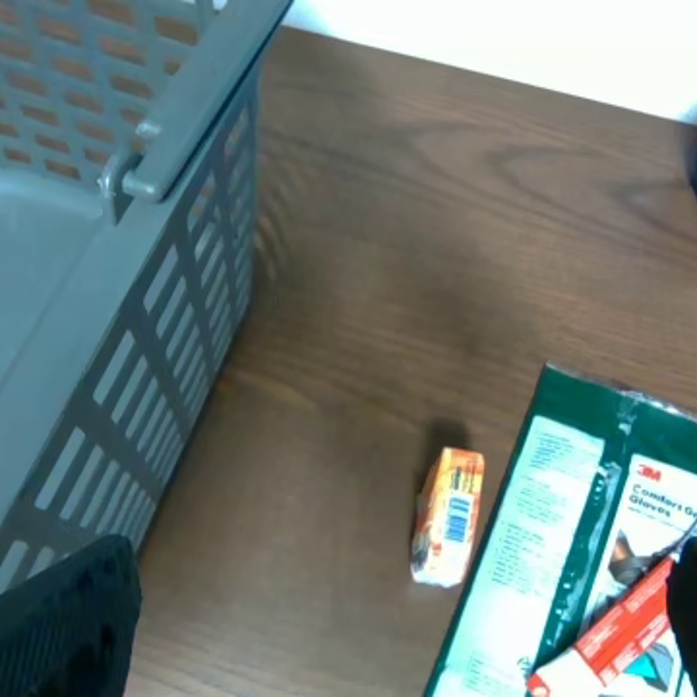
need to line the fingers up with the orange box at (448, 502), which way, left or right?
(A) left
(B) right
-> B
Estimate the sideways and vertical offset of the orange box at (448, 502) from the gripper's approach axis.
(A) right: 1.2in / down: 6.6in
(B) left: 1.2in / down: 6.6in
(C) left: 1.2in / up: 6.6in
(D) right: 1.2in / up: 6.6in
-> A
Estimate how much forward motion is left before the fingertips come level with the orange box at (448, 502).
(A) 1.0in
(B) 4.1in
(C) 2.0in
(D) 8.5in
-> D
